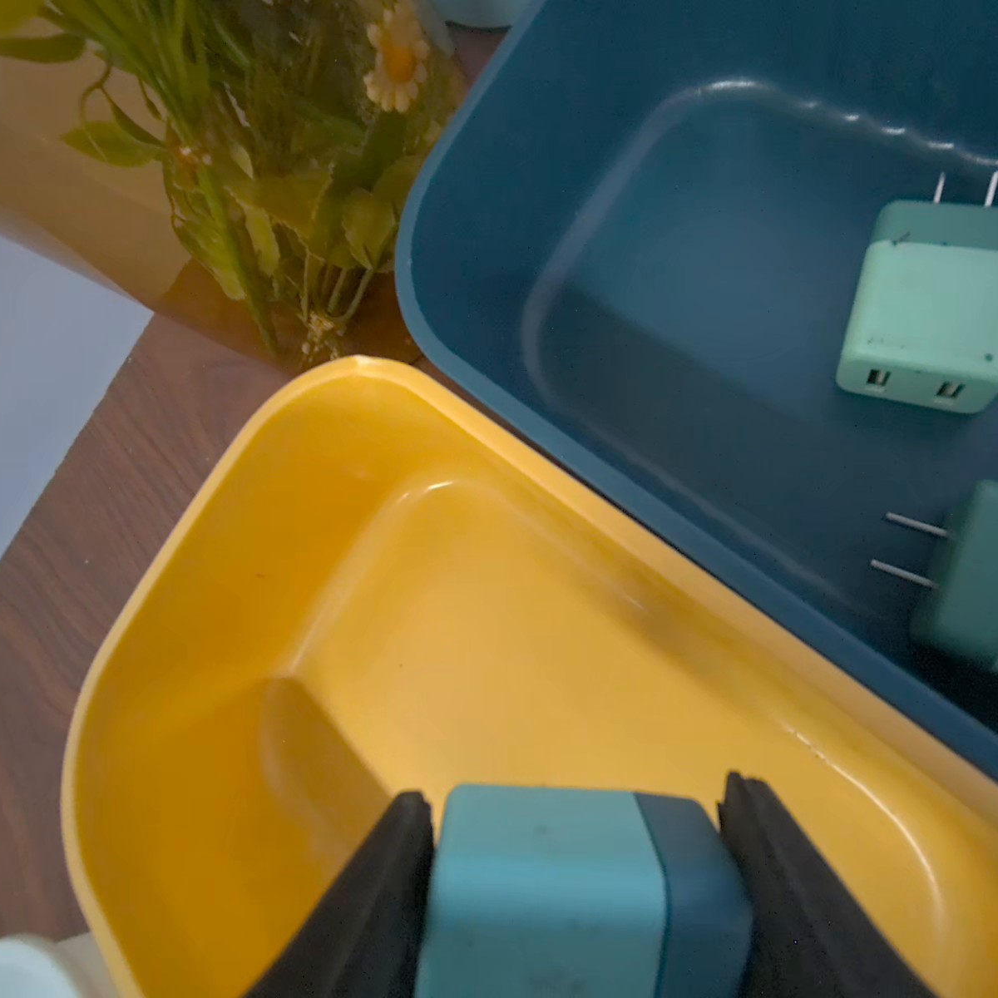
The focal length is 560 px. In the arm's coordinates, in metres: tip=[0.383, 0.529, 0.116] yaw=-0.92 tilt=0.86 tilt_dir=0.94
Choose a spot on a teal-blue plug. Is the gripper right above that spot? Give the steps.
Teal-blue plug: pixel (546, 882)
Spot straight below the gripper: (562, 821)
Gap right in the image ≈ 0.007 m, after correcting for the viewing angle (in raw pixels, the point is left of the landing spot)
Gap up in the image ≈ -0.002 m
Image right, in the arm's axes = (cos(yaw), sin(yaw)) = (cos(-0.92), sin(-0.92)) = (0.606, -0.796)
Image up, in the arm's axes = (-sin(yaw), cos(yaw)) = (0.796, 0.606)
Move = gap right * image right + gap up * image up = 0.007 * (0.606, -0.796) + (-0.002) * (0.796, 0.606) = (0.003, -0.007) m
Target = tip + move = (0.383, 0.529) + (0.003, -0.007) = (0.386, 0.522) m
Length of the move = sqrt(0.003^2 + (-0.007)^2) = 0.008 m
Lined up (within 0.02 m)? 0.008 < 0.02, so yes
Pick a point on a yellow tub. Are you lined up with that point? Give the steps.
Yellow tub: pixel (471, 553)
Spot straight below the gripper: (562, 821)
Gap right in the image ≈ -0.064 m
Gap up in the image ≈ 0.070 m
Image right, in the arm's axes = (cos(yaw), sin(yaw)) = (cos(-0.92), sin(-0.92)) = (0.606, -0.796)
Image up, in the arm's axes = (-sin(yaw), cos(yaw)) = (0.796, 0.606)
Move = gap right * image right + gap up * image up = -0.064 * (0.606, -0.796) + 0.070 * (0.796, 0.606) = (0.017, 0.093) m
Target = tip + move = (0.383, 0.529) + (0.017, 0.093) = (0.400, 0.622) m
Length of the move = sqrt(0.017^2 + 0.093^2) = 0.095 m
Lined up (within 0.02 m)? 0.095 >= 0.02, so no
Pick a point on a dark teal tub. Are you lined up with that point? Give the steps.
Dark teal tub: pixel (687, 259)
Spot straight below the gripper: (562, 821)
Gap right in the image ≈ 0.025 m
Gap up in the image ≈ 0.175 m
Image right, in the arm's axes = (cos(yaw), sin(yaw)) = (cos(-0.92), sin(-0.92)) = (0.606, -0.796)
Image up, in the arm's axes = (-sin(yaw), cos(yaw)) = (0.796, 0.606)
Move = gap right * image right + gap up * image up = 0.025 * (0.606, -0.796) + 0.175 * (0.796, 0.606) = (0.154, 0.086) m
Target = tip + move = (0.383, 0.529) + (0.154, 0.086) = (0.537, 0.615) m
Length of the move = sqrt(0.154^2 + 0.086^2) = 0.176 m
Lined up (within 0.02 m)? 0.176 >= 0.02, so no
